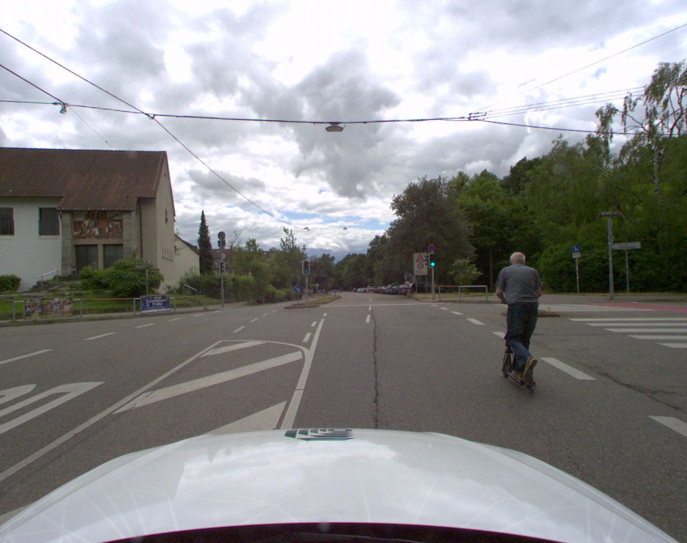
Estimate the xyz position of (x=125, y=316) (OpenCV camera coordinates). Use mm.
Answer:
(-10922, 2200, 19737)

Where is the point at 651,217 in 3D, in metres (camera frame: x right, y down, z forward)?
(17.38, -3.04, 25.00)

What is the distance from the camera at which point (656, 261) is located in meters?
25.2

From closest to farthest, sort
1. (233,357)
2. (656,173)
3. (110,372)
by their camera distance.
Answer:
(110,372) < (233,357) < (656,173)

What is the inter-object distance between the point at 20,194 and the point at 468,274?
3524 cm

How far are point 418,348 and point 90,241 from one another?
31044mm

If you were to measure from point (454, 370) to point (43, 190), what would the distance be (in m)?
36.3

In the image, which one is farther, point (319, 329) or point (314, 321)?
point (314, 321)

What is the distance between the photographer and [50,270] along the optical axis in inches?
1232

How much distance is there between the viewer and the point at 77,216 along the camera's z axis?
30.5 metres

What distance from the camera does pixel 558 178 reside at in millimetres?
30147

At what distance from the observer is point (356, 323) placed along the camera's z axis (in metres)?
12.8

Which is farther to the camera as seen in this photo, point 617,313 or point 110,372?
point 617,313

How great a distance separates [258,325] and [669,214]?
913 inches

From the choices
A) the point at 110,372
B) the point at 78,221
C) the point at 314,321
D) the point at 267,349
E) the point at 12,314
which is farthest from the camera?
the point at 78,221

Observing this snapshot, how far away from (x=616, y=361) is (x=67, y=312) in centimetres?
2006

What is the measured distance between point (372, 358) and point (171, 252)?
38965 millimetres

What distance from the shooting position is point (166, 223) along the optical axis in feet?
126

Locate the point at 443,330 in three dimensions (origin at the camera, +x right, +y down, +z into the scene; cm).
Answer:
(255, 151, 1103)

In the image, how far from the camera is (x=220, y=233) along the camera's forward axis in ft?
92.4

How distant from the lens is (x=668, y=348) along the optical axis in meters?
8.47

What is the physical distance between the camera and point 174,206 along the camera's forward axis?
4458 centimetres

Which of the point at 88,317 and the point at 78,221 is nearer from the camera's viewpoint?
the point at 88,317
